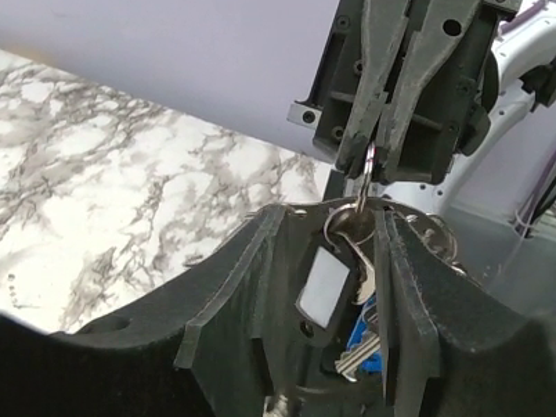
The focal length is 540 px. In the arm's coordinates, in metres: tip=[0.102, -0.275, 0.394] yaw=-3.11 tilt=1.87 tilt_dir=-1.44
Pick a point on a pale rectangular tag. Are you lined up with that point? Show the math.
Pale rectangular tag: pixel (321, 287)
Going straight down, the gripper lands: below the image
Gap right in the image ~ 0.006 m
Gap up in the image ~ 0.015 m
Image right, in the arm's axes = (cos(yaw), sin(yaw)) = (cos(-3.11), sin(-3.11)) = (-1.000, -0.032)
Image up, in the arm's axes = (-sin(yaw), cos(yaw)) = (0.032, -1.000)
Move = gap right * image right + gap up * image up = 0.006 * (-1.000, -0.032) + 0.015 * (0.032, -1.000) = (-0.006, -0.015) m
New position = tip + move = (0.102, -0.275) + (-0.006, -0.015) = (0.096, -0.290) m
Length of the move = sqrt((-0.006)**2 + (-0.015)**2) = 0.016 m
Lined up (within 0.02 m)? 0.016 < 0.02, so yes
